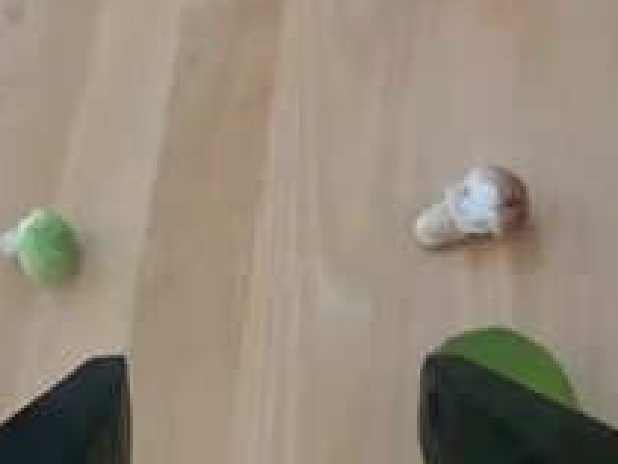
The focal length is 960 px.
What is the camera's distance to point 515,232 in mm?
332

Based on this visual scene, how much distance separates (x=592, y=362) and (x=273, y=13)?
202mm

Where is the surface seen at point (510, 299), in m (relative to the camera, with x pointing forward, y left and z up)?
(0.322, -0.064, -0.022)

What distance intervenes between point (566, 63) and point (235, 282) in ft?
0.47

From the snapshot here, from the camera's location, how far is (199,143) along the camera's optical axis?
0.40 metres

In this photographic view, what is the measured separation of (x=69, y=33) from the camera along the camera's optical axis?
0.45 m

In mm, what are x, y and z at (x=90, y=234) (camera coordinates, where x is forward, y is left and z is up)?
(391, 92, -1)

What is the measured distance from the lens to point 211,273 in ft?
1.19

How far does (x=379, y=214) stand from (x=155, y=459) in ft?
0.39

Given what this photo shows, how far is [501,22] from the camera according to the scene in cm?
37.5

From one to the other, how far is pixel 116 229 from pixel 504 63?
0.16m

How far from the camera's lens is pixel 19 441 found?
0.08 meters

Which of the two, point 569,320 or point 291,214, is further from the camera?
point 291,214

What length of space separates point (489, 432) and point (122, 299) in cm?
29.4

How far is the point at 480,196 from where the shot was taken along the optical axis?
0.32 metres

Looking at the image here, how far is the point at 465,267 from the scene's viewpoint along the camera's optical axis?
1.090 ft

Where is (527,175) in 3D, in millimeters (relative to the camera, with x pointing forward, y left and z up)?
(341, -73, 19)

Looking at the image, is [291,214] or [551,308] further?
[291,214]

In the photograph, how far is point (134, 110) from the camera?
1.365 ft

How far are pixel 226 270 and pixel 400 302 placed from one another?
6.9 cm
